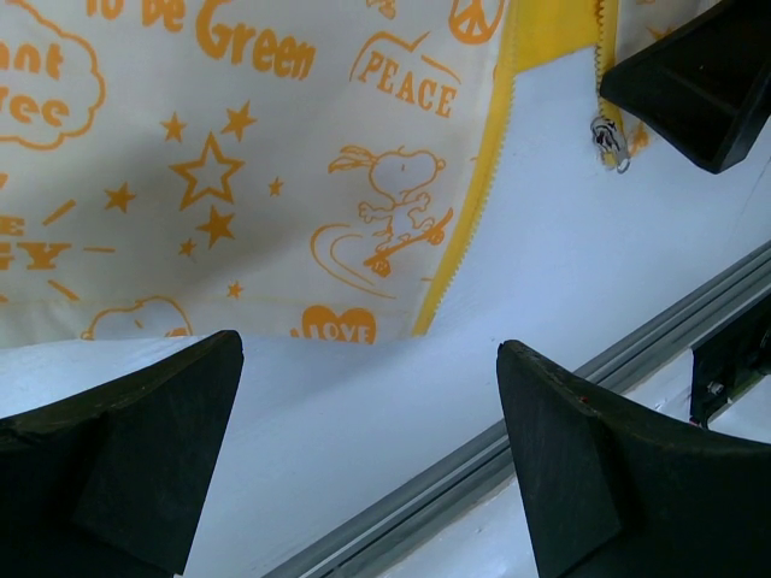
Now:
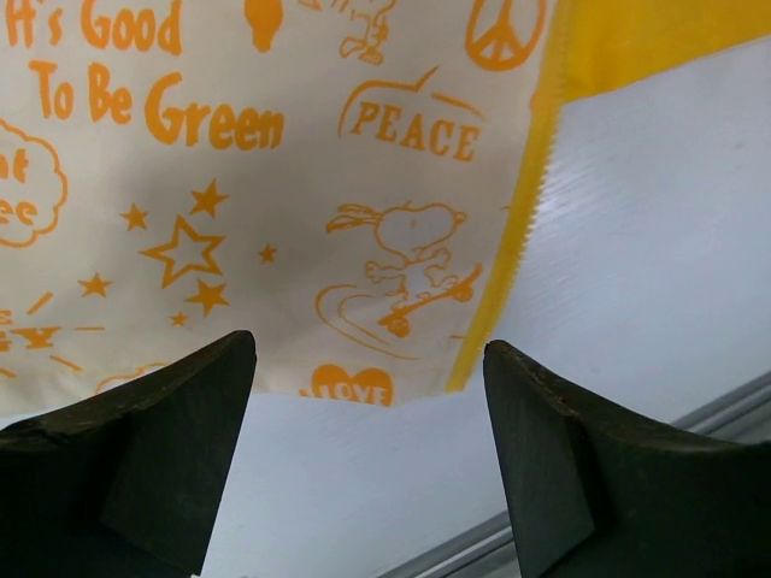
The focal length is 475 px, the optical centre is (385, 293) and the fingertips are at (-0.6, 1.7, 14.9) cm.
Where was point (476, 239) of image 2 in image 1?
[451, 185]
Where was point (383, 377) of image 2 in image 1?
[367, 316]
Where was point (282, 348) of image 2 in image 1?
[277, 287]
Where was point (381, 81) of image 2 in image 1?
[389, 34]
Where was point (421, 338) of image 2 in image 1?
[399, 278]
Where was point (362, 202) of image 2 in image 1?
[362, 145]
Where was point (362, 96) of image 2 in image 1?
[373, 46]
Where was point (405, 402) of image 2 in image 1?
[383, 341]
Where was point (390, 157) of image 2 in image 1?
[387, 106]
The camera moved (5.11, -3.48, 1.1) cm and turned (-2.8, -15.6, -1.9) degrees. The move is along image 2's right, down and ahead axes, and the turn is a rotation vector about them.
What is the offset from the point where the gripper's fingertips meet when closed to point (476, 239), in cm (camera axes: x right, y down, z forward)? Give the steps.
Same point in image 1: (451, 185)
Lens distortion: small
Without the rotation = (451, 185) rotated by (2.8, 15.6, 1.9) degrees = (598, 155)
Disparity in x = 598 − 476 = 122 px
Pixels from centre = 598 − 385 = 213 px
Depth = (focal length × move right − pixels from centre × move ahead) ÷ disparity = (475 × 5.11 − 213 × 1.1) ÷ 122 = (2427.25 − 234.3) ÷ 122 = 2192.95 ÷ 122 = 18.0 cm
Right of the camera = (x − centre x) × depth ÷ focal length = (476 − 385) × 18.0 ÷ 475 = 3.4 cm
Down from the camera = (y − centre y) × depth ÷ focal length = (239 − 293) × 18.0 ÷ 475 = -2.0 cm
From the fingertips = (right, down, depth) − fingertips = (3.4, -2.0, 18.0) − (-0.6, 1.7, 14.9) = (4.0, -3.7, 3.1) cm
Is that point where the fingertips would close? no
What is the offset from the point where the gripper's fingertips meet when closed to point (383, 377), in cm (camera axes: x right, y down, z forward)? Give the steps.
Same point in image 1: (367, 316)
Lens distortion: small
Without the rotation = (367, 316) rotated by (2.8, 15.6, 1.9) degrees = (498, 295)
Disparity in x = 498 − 383 = 115 px
Pixels from centre = 498 − 385 = 113 px
Depth = (focal length × move right − pixels from centre × move ahead) ÷ disparity = (475 × 5.11 − 113 × 1.1) ÷ 115 = (2427.25 − 124.3) ÷ 115 = 2302.95 ÷ 115 = 20.0 cm
Right of the camera = (x − centre x) × depth ÷ focal length = (383 − 385) × 20.0 ÷ 475 = -0.1 cm
Down from the camera = (y − centre y) × depth ÷ focal length = (377 − 293) × 20.0 ÷ 475 = 3.5 cm
From the fingertips = (right, down, depth) − fingertips = (-0.1, 3.5, 20.0) − (-0.6, 1.7, 14.9) = (0.5, 1.8, 5.1) cm
Is that point where the fingertips would close? no
